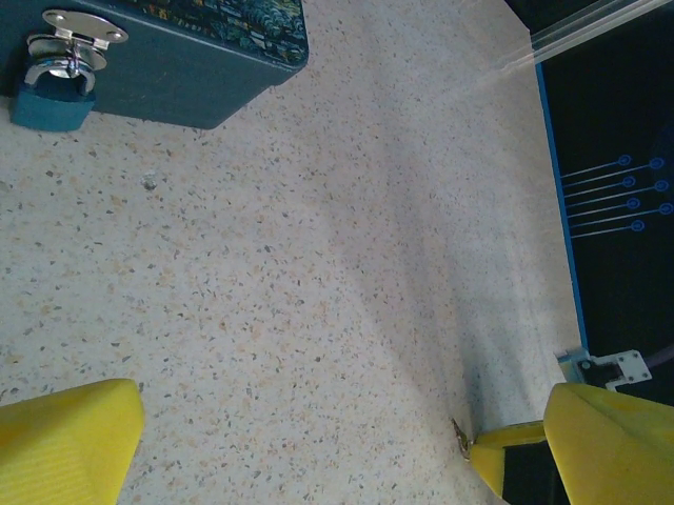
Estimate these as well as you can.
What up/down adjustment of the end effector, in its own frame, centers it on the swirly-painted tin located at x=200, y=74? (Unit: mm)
It's 62 millimetres up in the gripper's frame.

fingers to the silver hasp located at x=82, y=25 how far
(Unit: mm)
I estimate 134 millimetres.

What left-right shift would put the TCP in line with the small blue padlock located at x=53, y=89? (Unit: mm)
It's 107 millimetres left.

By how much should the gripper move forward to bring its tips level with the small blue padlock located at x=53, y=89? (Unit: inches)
3.6 inches.

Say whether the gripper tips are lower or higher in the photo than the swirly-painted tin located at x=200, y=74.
The gripper tips are lower in the photo.

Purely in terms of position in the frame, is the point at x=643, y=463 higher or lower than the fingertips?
In the frame, the point at x=643, y=463 appears lower than the fingertips.

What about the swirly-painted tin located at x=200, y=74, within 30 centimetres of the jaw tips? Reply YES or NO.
YES

